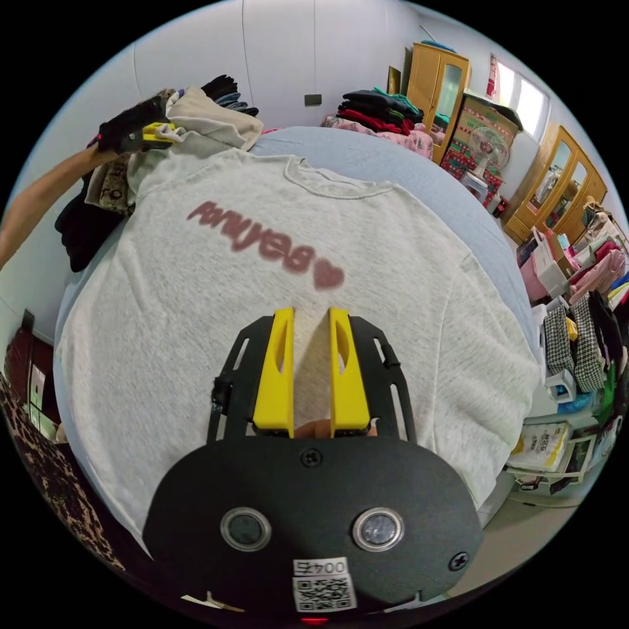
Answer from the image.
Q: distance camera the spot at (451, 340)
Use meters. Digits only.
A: 0.208
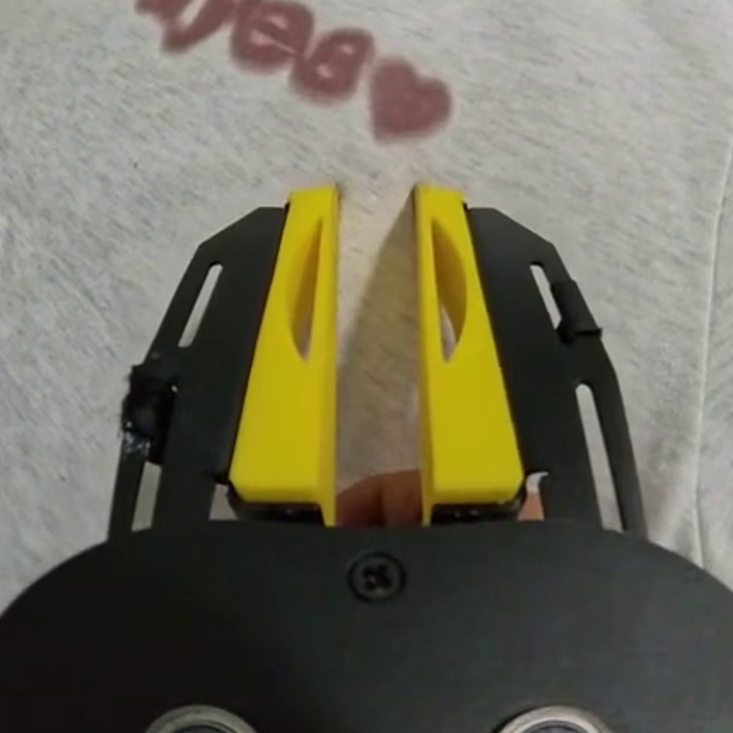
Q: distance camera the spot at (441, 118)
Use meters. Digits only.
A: 0.228
